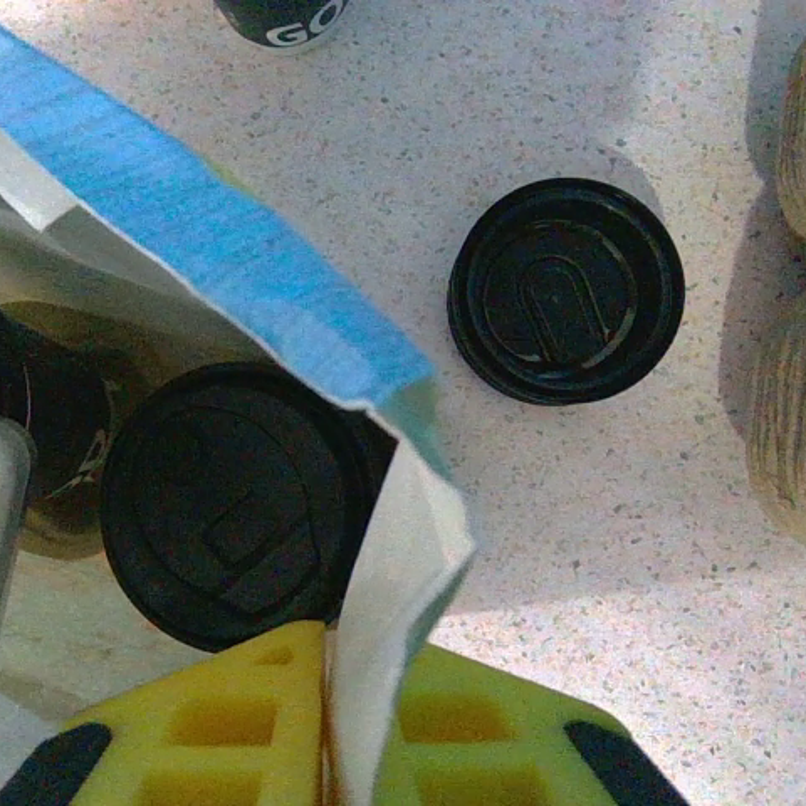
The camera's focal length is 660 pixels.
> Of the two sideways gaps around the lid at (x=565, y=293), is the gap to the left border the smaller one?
No
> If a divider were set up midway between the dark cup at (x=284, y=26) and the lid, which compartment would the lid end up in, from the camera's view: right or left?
Right
